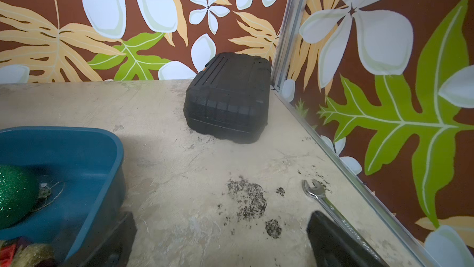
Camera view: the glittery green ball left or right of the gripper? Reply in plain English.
To bring the tool in line with the glittery green ball, nudge it left.
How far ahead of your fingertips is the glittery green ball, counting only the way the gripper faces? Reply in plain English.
Looking down the gripper's axis, the fingertips are behind the glittery green ball by 0.058 meters.
